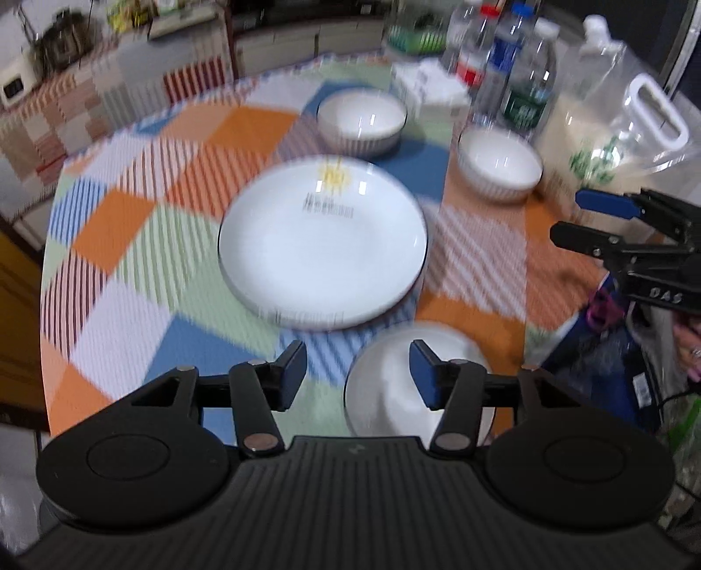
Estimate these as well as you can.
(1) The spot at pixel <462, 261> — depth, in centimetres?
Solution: Maybe 35.4 cm.
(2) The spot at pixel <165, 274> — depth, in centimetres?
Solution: Maybe 33.3 cm.
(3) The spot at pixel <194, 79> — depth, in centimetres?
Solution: Maybe 102.5 cm.
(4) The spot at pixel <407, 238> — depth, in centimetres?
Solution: Maybe 32.1 cm.
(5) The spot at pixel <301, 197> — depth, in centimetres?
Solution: Maybe 35.6 cm.
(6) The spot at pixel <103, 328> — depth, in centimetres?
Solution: Maybe 29.3 cm.
